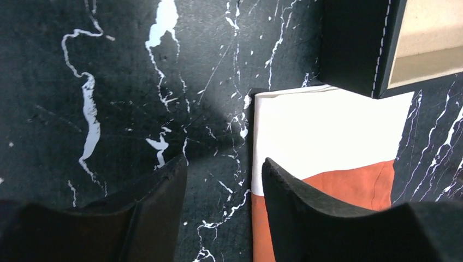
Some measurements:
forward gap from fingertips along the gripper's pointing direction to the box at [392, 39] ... 3 centimeters
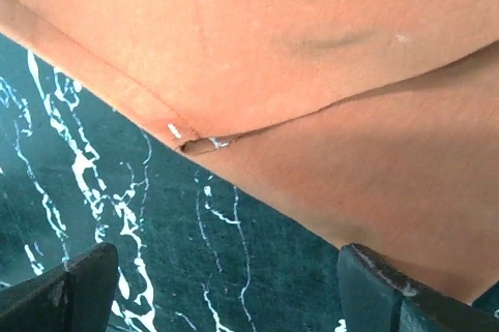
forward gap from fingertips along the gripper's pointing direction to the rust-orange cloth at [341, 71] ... 3 centimeters
